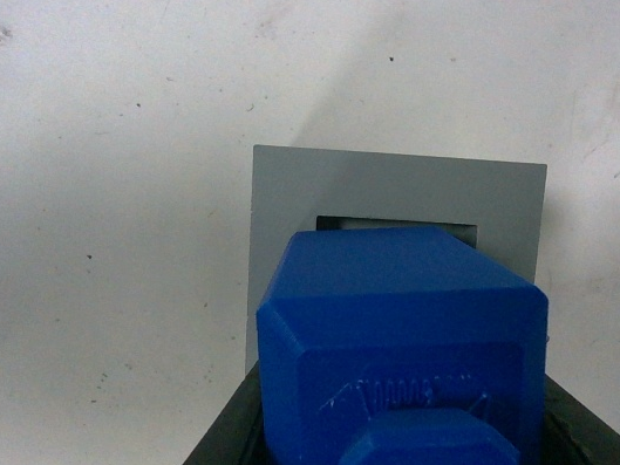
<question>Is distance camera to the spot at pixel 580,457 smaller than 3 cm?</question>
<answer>no</answer>
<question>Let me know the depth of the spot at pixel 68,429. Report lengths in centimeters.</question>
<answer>22.7</answer>
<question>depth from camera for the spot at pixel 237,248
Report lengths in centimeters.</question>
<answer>22.0</answer>
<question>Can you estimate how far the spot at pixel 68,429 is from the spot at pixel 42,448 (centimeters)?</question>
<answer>1.6</answer>
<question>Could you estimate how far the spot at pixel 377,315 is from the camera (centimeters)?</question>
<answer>6.9</answer>
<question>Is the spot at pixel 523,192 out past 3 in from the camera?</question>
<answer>yes</answer>
